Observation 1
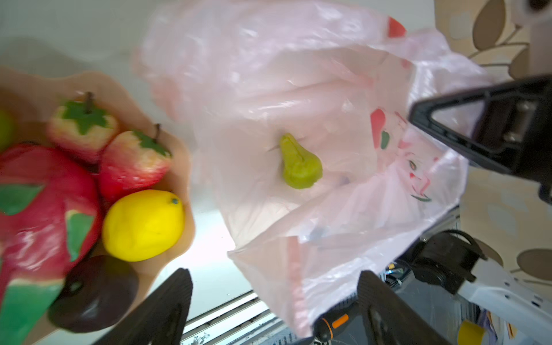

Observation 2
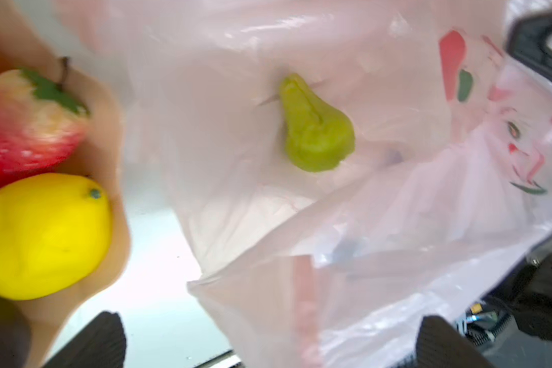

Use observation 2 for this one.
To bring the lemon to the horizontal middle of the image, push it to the right.
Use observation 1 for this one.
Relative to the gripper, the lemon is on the left.
